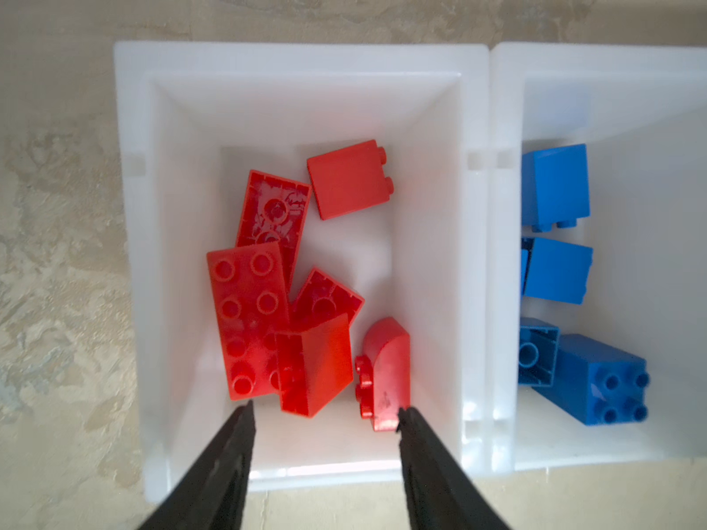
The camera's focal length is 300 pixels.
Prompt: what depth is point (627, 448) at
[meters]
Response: 0.162 meters

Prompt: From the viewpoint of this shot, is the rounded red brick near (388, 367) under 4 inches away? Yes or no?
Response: no

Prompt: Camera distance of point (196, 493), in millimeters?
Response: 60 millimeters

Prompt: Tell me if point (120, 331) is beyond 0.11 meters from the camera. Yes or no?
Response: yes

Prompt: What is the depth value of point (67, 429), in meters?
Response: 0.164 meters

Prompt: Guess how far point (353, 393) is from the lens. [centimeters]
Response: 18.2 centimeters

